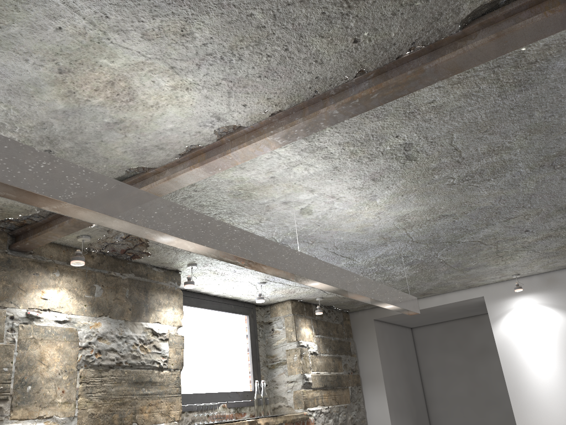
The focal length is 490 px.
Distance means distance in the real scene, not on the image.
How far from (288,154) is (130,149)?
664mm

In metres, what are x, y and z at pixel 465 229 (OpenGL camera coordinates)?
(1.28, -0.12, -3.43)

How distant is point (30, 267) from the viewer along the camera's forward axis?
2696 millimetres

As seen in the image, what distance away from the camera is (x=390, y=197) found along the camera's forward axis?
8.97 feet

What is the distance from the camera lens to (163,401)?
3207 mm

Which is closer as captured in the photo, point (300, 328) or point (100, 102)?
point (100, 102)

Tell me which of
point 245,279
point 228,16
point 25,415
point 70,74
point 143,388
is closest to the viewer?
point 228,16

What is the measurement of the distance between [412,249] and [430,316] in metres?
2.80

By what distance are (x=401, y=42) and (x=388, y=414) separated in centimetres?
491

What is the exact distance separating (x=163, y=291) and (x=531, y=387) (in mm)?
3739

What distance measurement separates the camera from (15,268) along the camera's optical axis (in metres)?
2.62

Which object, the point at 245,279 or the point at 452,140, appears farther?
the point at 245,279

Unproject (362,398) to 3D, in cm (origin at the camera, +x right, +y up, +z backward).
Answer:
(91, -214, -565)

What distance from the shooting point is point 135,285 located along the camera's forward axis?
3291 mm

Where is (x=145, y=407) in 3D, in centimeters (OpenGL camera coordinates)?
(-86, -122, -307)

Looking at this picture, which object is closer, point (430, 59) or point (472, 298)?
point (430, 59)

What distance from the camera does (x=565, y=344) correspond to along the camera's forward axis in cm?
477

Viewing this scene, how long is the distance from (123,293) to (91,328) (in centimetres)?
34

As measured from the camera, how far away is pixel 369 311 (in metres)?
5.95

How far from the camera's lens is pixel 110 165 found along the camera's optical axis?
2091 millimetres

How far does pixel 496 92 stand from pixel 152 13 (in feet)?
4.23

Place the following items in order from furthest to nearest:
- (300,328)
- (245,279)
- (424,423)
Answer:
1. (424,423)
2. (300,328)
3. (245,279)

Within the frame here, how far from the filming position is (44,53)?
1445 mm
